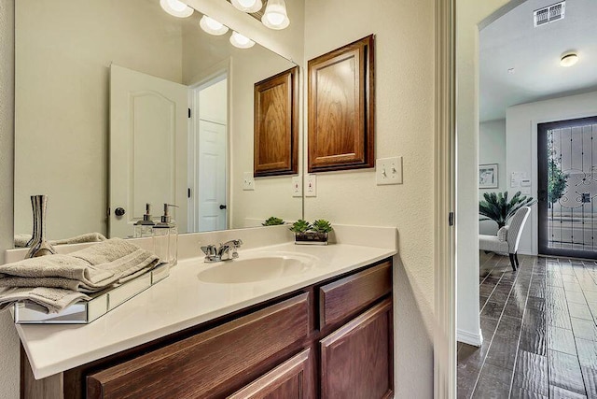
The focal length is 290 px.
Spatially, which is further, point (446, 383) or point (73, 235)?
point (446, 383)

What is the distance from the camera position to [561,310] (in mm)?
2504

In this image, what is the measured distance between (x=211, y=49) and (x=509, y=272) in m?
4.31

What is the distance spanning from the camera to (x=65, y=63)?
0.89 metres

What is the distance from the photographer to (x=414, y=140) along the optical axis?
1.26 m

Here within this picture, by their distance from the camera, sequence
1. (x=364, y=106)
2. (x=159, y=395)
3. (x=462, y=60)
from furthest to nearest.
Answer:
(x=462, y=60), (x=364, y=106), (x=159, y=395)

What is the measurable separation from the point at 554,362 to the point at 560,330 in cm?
56

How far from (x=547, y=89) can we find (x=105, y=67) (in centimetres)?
569

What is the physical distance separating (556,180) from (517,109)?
134 cm

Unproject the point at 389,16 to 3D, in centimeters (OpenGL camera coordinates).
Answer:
(42, 84, -133)

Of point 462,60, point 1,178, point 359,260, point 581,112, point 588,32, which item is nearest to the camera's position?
point 1,178

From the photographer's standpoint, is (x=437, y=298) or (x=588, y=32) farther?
(x=588, y=32)

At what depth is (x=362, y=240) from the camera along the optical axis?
55.3 inches

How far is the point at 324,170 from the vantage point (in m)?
1.56

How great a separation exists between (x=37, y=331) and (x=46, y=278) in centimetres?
9

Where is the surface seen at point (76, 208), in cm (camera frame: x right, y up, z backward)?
(-69, -3, -91)

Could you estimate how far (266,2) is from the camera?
1479 millimetres

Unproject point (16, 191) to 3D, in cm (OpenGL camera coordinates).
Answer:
(-77, 2, -79)

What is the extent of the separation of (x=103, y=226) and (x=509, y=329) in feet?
8.82

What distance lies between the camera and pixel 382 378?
1216 mm

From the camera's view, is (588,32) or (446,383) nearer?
(446,383)

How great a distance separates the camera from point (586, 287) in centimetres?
311

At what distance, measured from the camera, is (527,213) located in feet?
12.5
